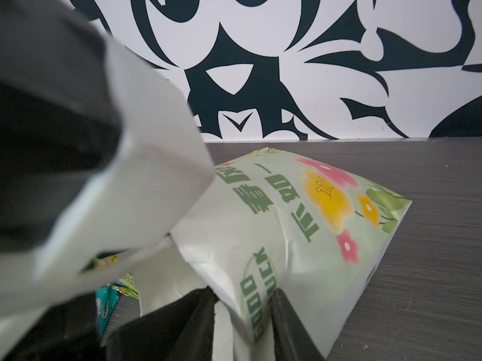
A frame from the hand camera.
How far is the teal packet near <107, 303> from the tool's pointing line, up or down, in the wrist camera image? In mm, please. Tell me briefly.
210 millimeters down in the tool frame.
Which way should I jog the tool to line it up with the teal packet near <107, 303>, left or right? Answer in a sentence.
Pretty sure it's left.
